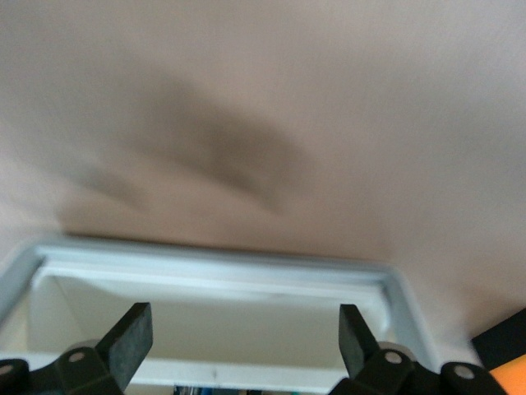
> would 2 inches of forward travel leave the gripper short of the shallow white tray seen at [214, 268]
Options: Yes | No
Yes
> aim check on the shallow white tray seen at [214, 268], tolerance 2 inches
Options: Yes | No
Yes
